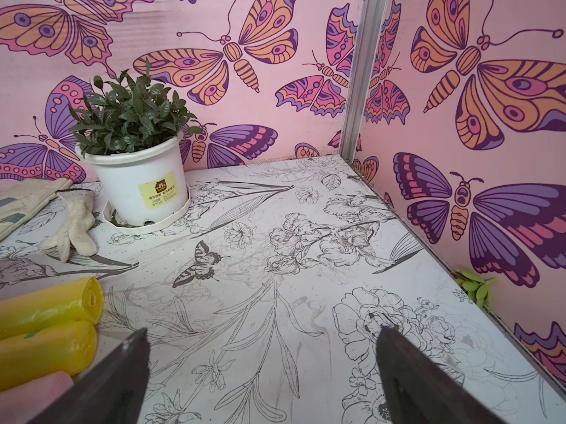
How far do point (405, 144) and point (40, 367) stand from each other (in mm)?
624

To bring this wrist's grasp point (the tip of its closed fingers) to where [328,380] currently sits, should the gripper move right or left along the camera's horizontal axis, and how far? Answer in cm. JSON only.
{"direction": "right", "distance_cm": 5.4}

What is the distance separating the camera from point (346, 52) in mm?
567

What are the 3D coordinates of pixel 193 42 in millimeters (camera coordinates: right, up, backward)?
(-188, 330, -479)

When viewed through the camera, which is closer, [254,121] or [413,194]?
[413,194]

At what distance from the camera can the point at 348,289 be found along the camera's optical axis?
0.35m

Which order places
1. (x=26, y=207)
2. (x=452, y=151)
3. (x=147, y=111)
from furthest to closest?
(x=26, y=207) > (x=452, y=151) > (x=147, y=111)

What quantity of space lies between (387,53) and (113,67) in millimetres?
570

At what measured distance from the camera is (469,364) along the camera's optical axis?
11.08 inches

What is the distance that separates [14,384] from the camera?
0.21 meters

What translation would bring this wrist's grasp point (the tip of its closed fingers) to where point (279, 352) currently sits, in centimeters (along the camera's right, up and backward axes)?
(0.3, -10.3, -18.3)

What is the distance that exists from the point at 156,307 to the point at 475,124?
508 millimetres

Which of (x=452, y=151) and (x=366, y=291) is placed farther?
(x=452, y=151)

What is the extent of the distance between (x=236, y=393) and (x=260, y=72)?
1.840 feet

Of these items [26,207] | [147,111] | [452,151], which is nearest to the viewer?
[147,111]

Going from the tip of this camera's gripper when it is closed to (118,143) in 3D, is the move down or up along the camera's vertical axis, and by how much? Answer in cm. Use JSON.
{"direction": "up", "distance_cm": 14.1}

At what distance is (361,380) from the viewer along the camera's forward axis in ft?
0.86

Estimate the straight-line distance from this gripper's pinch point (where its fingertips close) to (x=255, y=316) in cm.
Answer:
22.9

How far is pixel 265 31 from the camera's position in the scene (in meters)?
0.50

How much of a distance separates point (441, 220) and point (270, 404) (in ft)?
1.29

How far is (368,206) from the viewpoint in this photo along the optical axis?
1.623 ft

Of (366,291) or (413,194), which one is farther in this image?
(413,194)

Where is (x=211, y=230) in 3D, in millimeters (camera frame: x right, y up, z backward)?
(-132, -31, -428)

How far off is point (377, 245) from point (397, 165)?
0.21 metres

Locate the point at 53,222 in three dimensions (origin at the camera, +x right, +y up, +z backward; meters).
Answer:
(-0.446, -0.019, -0.427)

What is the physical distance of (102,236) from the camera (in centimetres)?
40.4

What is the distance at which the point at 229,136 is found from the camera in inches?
23.78
